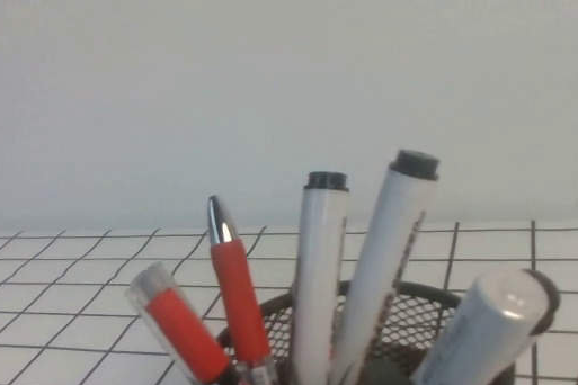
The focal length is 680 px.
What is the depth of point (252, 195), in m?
0.530
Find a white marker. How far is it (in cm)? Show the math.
Location: (481, 337)
Opposite edges: (452, 317), (506, 369)
Span in the image = √((506 - 452)² + (369 - 317)²) = 75 px
Actual span ≈ 1.6 cm
Depth = focal length × actual span / span in the image = 680 × 1.6 / 75 = 14.5 cm
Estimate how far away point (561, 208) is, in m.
0.463
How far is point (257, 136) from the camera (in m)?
0.503
